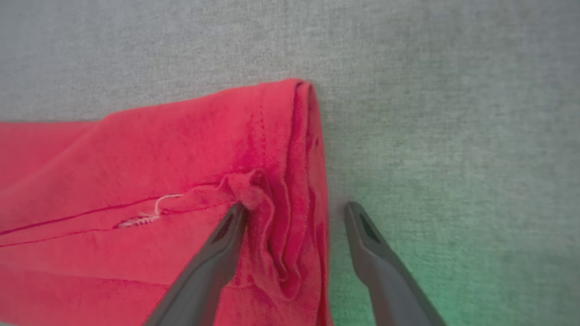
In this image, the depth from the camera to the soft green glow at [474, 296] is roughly 8cm.
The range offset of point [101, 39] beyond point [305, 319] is 5cm.
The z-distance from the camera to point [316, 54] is 11cm.
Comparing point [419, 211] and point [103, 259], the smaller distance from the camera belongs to point [419, 211].
